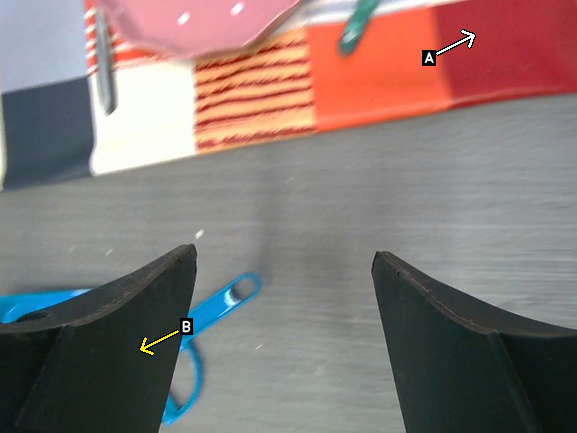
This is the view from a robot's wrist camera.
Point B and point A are 27cm apart.
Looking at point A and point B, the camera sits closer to point B.
